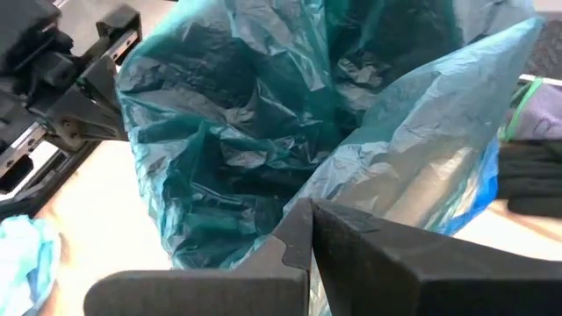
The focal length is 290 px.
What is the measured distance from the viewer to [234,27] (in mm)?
197

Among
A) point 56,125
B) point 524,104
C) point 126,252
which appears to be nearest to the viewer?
point 56,125

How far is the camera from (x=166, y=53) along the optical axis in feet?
0.646

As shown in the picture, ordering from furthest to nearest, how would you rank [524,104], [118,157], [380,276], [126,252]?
[118,157], [126,252], [524,104], [380,276]

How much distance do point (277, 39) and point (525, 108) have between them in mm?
271

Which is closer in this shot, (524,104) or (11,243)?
(524,104)

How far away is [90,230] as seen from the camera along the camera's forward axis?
0.472 metres

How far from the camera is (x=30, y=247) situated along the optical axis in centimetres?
45.2

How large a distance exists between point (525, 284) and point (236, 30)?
203 mm

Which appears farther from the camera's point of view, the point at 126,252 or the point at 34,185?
the point at 34,185

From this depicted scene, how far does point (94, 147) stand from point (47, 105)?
43.0cm

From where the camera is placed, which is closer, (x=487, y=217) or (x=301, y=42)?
(x=301, y=42)

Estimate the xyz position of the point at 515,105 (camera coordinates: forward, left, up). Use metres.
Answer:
(0.299, -0.247, 0.058)

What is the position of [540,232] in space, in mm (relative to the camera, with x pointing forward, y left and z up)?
(271, -249, -69)

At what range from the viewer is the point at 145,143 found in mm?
174

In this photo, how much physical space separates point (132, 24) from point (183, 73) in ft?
0.333

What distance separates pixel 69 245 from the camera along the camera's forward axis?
0.472 metres

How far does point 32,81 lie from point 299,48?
19.7 centimetres

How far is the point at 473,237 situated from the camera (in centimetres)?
28.7

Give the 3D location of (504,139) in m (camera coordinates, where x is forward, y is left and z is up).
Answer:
(0.313, -0.248, 0.024)

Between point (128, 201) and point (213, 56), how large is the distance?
374mm

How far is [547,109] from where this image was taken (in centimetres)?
28.3

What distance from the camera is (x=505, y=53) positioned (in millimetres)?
128
